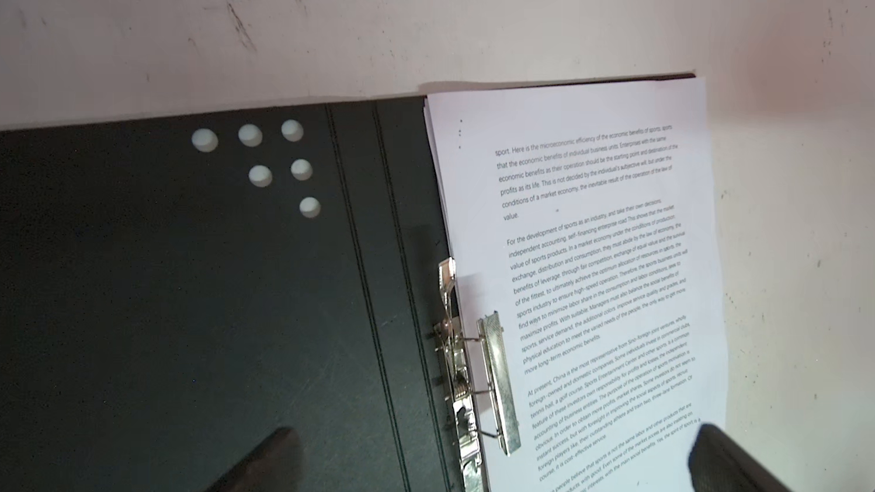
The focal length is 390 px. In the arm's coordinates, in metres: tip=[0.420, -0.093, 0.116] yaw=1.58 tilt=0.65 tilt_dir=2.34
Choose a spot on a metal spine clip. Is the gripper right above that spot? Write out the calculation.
Metal spine clip: at (449, 328)
Spot straight below the gripper: (380, 340)
Error right in the image ≈ 0.029 m
Error up in the image ≈ 0.005 m
Image right, in the arm's axes = (cos(yaw), sin(yaw)) = (cos(1.58), sin(1.58)) = (-0.009, 1.000)
Image up, in the arm's axes = (-sin(yaw), cos(yaw)) = (-1.000, -0.009)
Move = error right · image right + error up · image up = 0.029 · (-0.009, 1.000) + 0.005 · (-1.000, -0.009) = (-0.005, 0.029) m
Target = tip + move = (0.420, -0.093) + (-0.005, 0.029) = (0.415, -0.064) m
Distance to move = √((-0.005)² + 0.029²) = 0.029 m
Lined up (within 0.02 m)? 0.029 ≥ 0.02, so no
